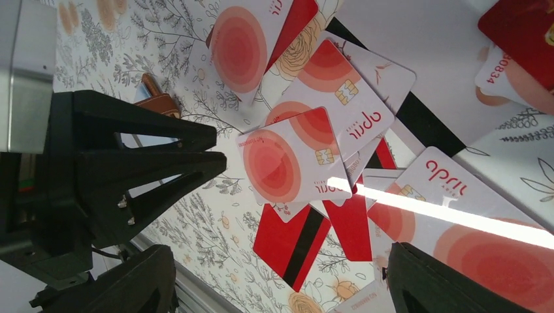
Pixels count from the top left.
fingertips to the card at pixel (289, 241) (m):
0.119
